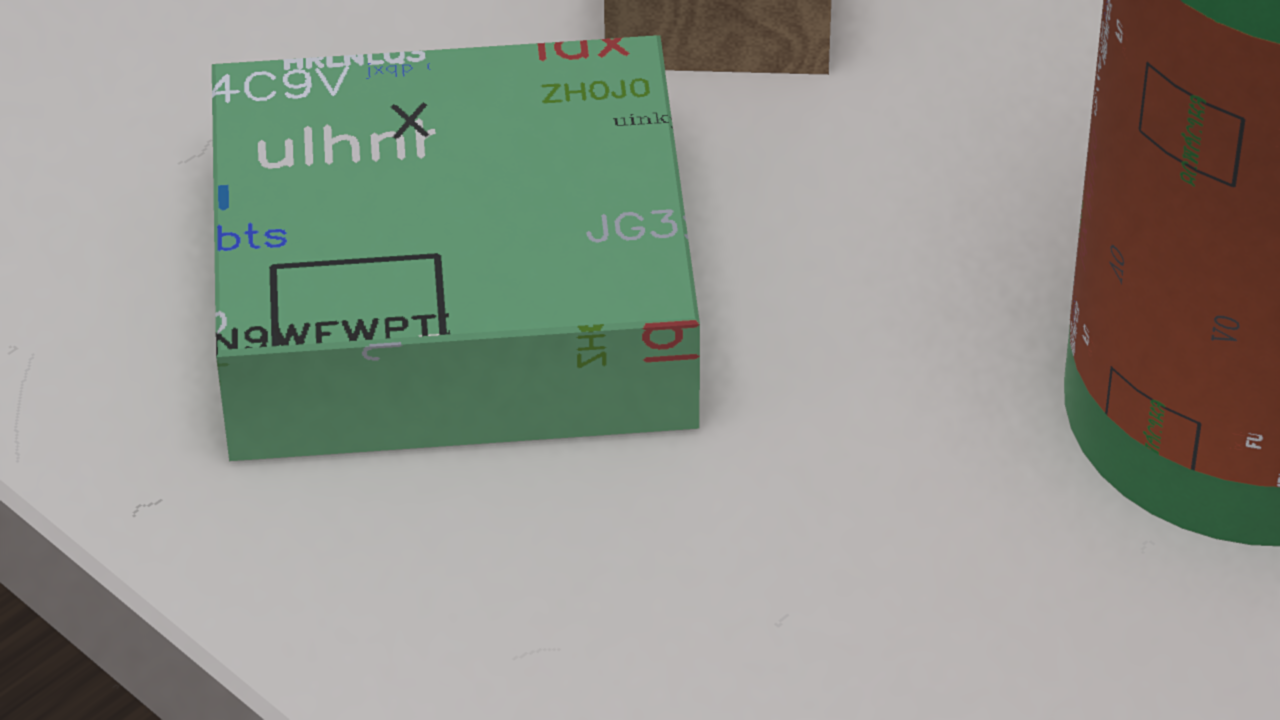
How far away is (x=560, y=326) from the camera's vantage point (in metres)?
0.643

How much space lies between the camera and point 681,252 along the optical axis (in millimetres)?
655

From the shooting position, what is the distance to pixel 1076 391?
25.83 inches

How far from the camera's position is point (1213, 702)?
0.622 meters

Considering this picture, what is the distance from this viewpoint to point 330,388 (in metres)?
0.648

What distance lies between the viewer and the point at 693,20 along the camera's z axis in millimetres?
719

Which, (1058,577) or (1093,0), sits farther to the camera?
(1093,0)

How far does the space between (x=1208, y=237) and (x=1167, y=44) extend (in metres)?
0.035

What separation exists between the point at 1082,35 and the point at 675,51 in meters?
0.079

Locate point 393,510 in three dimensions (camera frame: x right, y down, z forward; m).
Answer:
(-0.042, 0.026, 0.652)

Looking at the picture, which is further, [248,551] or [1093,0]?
[1093,0]

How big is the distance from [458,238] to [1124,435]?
0.118 metres

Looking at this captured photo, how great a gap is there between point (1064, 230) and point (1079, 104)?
0.034 meters

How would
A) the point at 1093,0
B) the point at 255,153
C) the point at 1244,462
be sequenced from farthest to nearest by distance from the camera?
the point at 1093,0 → the point at 255,153 → the point at 1244,462

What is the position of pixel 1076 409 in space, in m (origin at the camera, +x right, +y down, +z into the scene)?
(0.075, 0.008, 0.658)

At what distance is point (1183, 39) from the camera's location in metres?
0.578

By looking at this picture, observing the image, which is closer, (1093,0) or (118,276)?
(118,276)

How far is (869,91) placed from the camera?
72.4cm

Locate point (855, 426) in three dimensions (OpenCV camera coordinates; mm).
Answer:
(37, 12, 665)

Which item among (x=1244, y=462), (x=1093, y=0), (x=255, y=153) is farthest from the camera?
(x=1093, y=0)

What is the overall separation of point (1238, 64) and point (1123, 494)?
104 millimetres

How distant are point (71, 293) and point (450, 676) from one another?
0.372 feet

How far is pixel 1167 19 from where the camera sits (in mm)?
579
